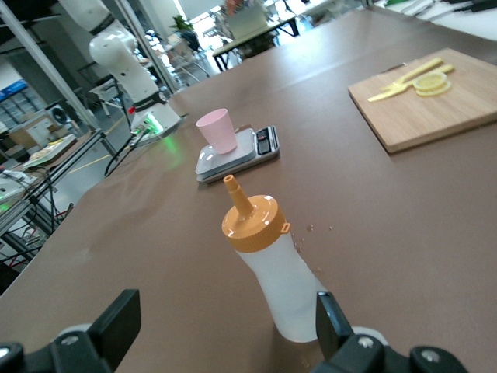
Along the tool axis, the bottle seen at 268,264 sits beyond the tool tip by 0.093 m.
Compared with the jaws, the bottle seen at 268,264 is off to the right.
